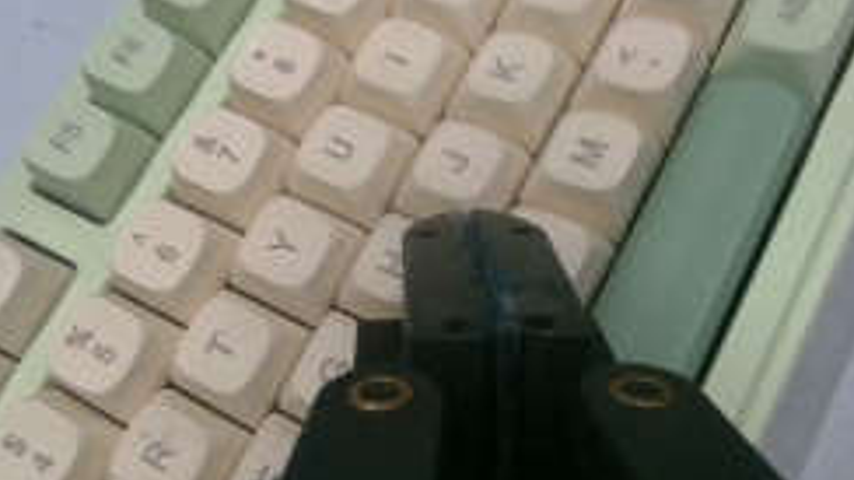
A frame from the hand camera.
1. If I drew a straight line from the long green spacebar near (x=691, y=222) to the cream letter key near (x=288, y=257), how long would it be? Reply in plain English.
The long green spacebar near (x=691, y=222) and the cream letter key near (x=288, y=257) sit about 72 mm from each other.
